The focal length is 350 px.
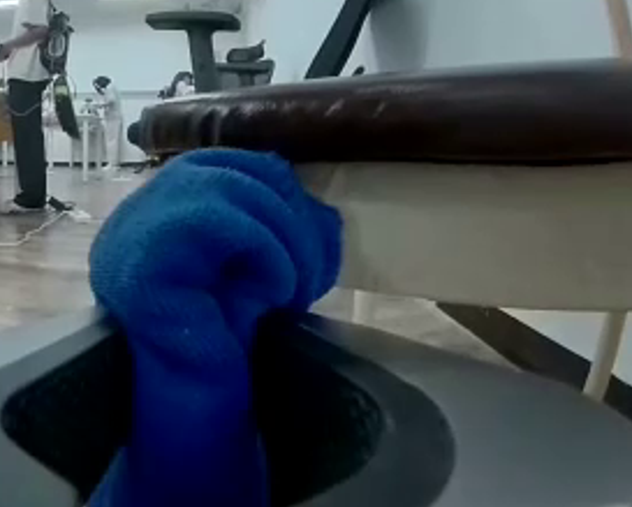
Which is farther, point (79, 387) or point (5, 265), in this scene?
point (5, 265)

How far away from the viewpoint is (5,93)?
1409mm

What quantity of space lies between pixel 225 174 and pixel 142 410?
0.07m

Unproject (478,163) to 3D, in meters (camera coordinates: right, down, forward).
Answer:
(0.037, -0.018, 0.079)

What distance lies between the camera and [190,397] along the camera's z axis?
0.09 m

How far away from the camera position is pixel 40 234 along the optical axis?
1.27 meters

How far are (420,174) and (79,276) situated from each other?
112.9 cm

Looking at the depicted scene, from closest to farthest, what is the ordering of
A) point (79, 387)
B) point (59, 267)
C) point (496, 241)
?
point (79, 387)
point (496, 241)
point (59, 267)

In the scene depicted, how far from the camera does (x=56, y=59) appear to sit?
1.40 metres

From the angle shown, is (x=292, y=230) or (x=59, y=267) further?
(x=59, y=267)

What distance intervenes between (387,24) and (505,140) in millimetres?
1211

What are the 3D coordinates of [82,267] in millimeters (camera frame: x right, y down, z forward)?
(-758, 89, 1019)

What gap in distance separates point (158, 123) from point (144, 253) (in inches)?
2.21

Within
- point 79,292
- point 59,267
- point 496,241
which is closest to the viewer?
point 496,241

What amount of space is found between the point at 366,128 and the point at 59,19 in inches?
89.10

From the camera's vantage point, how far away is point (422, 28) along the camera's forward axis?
0.86 metres

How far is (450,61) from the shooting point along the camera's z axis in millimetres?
796

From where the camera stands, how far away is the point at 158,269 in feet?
0.25

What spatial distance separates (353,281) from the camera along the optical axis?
0.366 feet

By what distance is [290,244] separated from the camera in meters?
0.09

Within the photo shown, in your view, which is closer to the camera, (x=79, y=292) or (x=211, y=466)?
(x=211, y=466)

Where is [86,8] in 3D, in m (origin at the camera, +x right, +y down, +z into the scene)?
(-3.432, -3.713, 3.694)

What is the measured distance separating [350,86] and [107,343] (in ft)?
0.27
